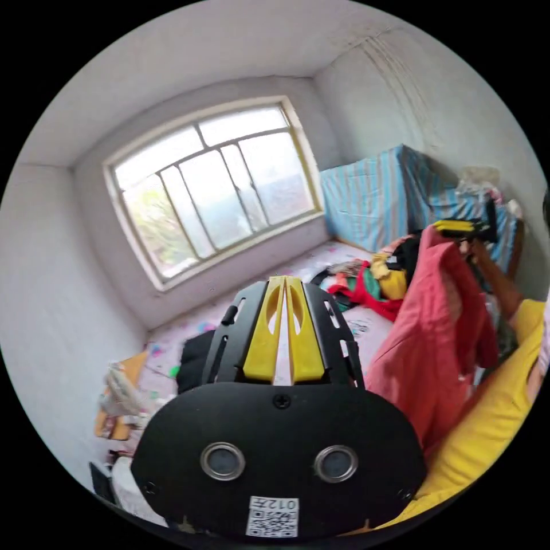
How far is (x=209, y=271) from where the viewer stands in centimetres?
184.0

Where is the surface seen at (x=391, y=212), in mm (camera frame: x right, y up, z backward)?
(984, 572, -1091)

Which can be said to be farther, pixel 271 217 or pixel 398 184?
pixel 271 217

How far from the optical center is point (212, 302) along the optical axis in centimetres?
190.0

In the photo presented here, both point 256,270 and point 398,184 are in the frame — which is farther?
point 256,270

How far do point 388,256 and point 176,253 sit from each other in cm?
225.3

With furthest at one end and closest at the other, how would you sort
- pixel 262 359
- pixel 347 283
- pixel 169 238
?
pixel 169 238 → pixel 347 283 → pixel 262 359

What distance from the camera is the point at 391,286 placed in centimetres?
88.3

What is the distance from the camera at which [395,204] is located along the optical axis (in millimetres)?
1023

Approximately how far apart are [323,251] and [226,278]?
1.266m

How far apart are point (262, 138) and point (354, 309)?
217.4 centimetres

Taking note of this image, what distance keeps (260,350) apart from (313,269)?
5.526ft

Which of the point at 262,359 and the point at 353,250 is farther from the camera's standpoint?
the point at 353,250

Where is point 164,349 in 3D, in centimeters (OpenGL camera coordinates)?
(-121.1, -75.4, -139.5)

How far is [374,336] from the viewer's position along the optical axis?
0.821m

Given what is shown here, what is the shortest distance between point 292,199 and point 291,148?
2.382 ft

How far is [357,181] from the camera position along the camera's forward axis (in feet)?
4.155

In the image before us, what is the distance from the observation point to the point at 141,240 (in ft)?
5.035

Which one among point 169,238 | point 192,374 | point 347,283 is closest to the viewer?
point 192,374

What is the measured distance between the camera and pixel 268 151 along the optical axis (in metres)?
1.661

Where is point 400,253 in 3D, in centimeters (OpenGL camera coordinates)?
(93.8, 19.6, -99.3)

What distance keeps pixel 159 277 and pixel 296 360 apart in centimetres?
228.5

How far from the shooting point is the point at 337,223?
183.6cm
